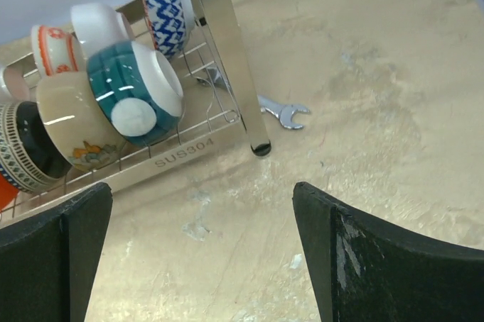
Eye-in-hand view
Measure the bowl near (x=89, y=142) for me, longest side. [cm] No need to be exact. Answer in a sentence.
I make the bowl near (x=89, y=142) about 10 centimetres.
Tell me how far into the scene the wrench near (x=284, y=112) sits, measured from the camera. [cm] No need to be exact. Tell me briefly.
37 centimetres.
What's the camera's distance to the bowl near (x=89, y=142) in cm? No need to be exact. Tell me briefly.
Maybe 31 centimetres.
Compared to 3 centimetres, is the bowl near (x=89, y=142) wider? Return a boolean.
True
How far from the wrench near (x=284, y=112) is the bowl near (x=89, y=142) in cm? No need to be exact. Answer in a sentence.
The distance is about 22 centimetres.
